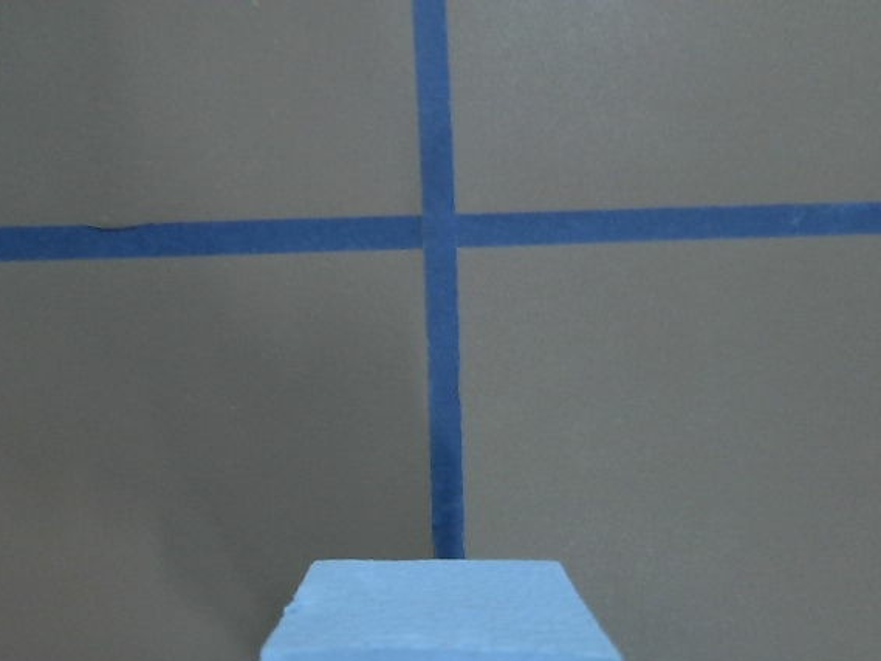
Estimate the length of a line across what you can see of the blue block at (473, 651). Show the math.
Real span ≈ 5.9 cm
Edges: (262, 651), (617, 651)
Span in the image = 617 - 262 = 355 px
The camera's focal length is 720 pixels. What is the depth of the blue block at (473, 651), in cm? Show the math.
Depth = focal length · real span / span in the image = 720 · 5.9 / 355 = 12.0 cm
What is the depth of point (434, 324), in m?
0.19
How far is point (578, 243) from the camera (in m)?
0.19
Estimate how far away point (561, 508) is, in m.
0.20
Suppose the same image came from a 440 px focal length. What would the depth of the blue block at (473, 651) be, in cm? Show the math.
Depth = focal length · real span / span in the image = 440 · 5.9 / 355 = 7.3 cm
